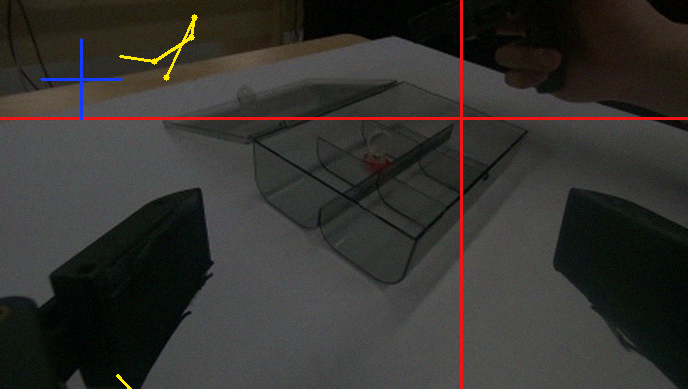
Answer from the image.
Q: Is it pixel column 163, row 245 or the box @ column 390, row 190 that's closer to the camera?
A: Pixel column 163, row 245 is closest.
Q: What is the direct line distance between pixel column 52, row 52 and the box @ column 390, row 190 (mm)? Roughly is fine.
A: It's about 1447 mm.
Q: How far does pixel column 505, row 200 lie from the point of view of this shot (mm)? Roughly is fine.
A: About 281 mm from the camera.
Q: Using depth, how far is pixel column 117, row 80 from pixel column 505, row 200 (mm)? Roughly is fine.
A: They're about 440 mm apart.
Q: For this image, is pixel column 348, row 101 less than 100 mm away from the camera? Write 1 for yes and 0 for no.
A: 0
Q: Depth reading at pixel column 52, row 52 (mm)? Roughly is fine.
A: Somewhere near 1181 mm.
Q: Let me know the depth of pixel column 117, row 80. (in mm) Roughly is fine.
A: It's about 413 mm away.
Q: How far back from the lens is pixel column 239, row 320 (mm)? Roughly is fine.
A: Close to 173 mm.
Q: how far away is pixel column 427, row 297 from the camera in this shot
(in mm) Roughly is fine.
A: Maybe 198 mm.
